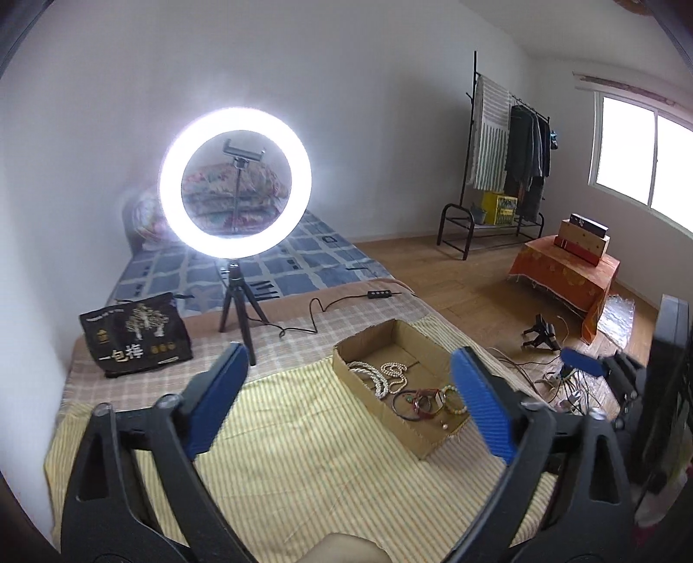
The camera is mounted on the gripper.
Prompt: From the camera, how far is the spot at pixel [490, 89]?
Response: About 1.484 metres

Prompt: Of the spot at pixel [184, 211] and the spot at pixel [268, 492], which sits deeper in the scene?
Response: The spot at pixel [184, 211]

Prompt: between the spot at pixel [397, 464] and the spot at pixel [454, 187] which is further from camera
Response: The spot at pixel [454, 187]

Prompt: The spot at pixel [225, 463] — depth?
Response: About 0.291 metres

